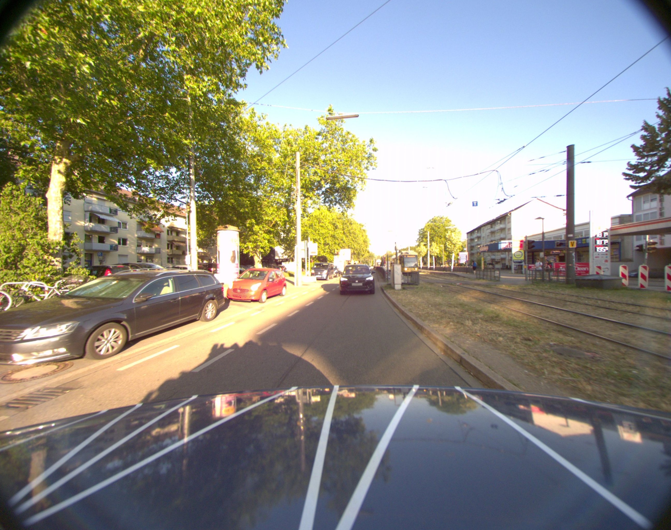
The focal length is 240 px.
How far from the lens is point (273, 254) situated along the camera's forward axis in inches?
2428

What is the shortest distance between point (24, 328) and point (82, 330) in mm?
679

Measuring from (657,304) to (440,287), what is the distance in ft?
27.5

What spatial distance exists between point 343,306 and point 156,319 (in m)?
6.25

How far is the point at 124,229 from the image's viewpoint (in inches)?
1528

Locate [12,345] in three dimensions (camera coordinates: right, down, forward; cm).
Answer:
(-459, 110, 334)

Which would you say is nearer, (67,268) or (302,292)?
(67,268)

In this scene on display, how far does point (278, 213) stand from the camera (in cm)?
2254

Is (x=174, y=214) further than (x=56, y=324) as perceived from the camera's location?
Yes

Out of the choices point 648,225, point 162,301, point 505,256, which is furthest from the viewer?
point 505,256

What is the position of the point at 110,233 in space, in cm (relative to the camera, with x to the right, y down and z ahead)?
(-3497, -526, 3649)

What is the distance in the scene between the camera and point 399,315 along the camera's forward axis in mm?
7639

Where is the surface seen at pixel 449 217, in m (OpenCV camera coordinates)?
(35.93, -15.95, 75.14)

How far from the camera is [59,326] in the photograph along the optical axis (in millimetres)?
3690

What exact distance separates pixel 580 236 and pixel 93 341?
5726 cm

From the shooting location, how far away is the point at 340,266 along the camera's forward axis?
39018 mm

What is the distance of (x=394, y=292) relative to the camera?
12.1 metres

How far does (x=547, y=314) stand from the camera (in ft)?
23.9

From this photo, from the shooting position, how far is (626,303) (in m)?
8.79

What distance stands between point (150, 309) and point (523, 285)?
1921 centimetres

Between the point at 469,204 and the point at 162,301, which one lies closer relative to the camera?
the point at 162,301

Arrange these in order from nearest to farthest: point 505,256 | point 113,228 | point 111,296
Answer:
point 111,296 < point 113,228 < point 505,256

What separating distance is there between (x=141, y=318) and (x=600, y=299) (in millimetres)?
15752
